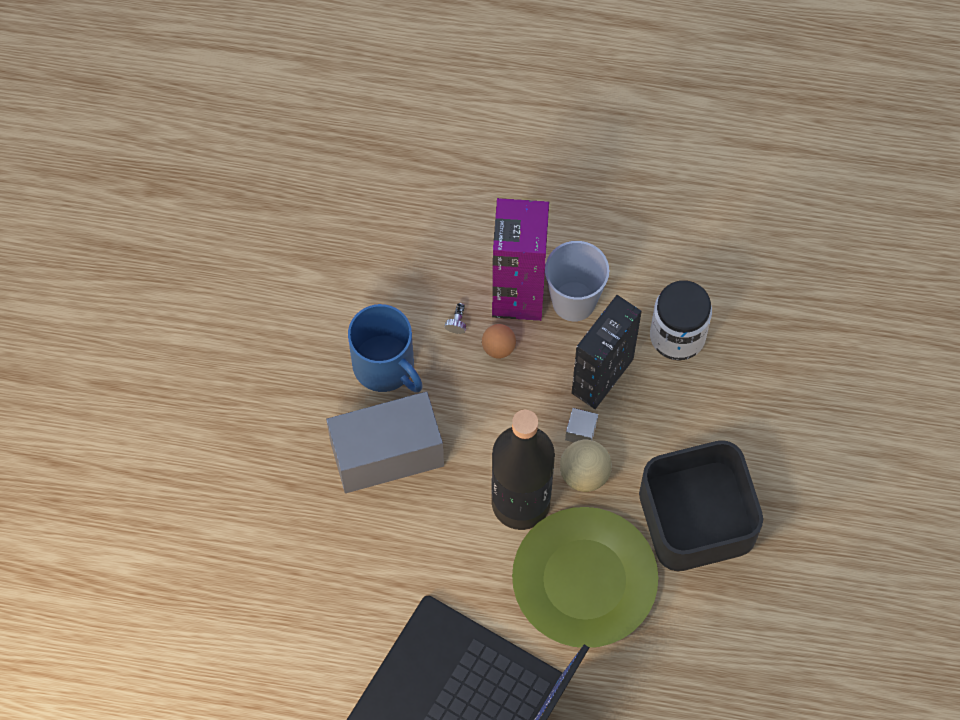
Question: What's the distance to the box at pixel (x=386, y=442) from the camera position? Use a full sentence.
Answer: The box at pixel (x=386, y=442) is at a depth of 2.84 m.

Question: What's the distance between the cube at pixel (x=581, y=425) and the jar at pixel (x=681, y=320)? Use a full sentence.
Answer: The distance separating the cube at pixel (x=581, y=425) and the jar at pixel (x=681, y=320) is roughly 0.19 m.

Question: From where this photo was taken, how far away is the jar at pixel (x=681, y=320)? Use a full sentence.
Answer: The photo places the jar at pixel (x=681, y=320) at a depth of 2.88 m.

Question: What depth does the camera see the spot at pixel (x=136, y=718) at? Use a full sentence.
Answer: The photo places the spot at pixel (x=136, y=718) at a depth of 2.80 m.

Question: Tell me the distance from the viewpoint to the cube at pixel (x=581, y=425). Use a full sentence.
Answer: The distance between the lens and the cube at pixel (x=581, y=425) is 2.91 m.

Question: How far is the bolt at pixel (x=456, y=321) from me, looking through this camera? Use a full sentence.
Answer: Along the camera's viewing axis, the bolt at pixel (x=456, y=321) is 2.97 m out.

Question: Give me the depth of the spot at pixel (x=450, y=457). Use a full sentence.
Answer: Relative to the camera, the spot at pixel (x=450, y=457) sits at a depth of 2.93 m.

